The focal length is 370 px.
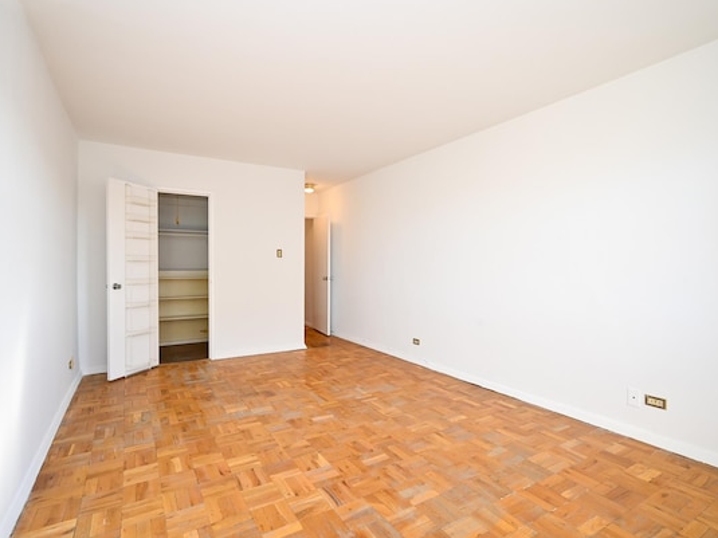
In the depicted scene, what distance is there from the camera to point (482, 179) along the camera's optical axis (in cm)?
383

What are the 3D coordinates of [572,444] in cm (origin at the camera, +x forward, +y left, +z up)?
(261, -144, -119)

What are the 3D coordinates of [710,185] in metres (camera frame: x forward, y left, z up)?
(2.42, -2.17, 0.52)

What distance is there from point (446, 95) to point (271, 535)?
122 inches

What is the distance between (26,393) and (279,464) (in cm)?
144

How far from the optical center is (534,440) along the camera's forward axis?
2647 mm

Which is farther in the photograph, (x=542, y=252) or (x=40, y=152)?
(x=542, y=252)

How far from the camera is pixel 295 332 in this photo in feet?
17.3

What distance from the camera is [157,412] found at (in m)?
2.95

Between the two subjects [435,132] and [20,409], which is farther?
[435,132]

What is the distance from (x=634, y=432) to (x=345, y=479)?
211 centimetres

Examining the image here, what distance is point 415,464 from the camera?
2.28 meters

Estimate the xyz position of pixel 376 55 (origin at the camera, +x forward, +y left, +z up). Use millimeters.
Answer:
(2382, -105, 1364)

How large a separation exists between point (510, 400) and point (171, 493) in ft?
9.16

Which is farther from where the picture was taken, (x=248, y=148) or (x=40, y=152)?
(x=248, y=148)

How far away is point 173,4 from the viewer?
1.87 meters

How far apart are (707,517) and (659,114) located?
7.84 ft

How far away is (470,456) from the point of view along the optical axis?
240 cm

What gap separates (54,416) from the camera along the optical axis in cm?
254

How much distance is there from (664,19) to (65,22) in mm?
3328

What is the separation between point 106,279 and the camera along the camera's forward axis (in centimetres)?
400

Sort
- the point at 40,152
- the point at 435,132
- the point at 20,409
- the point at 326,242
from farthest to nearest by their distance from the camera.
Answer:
the point at 326,242, the point at 435,132, the point at 40,152, the point at 20,409

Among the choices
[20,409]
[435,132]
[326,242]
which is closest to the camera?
[20,409]
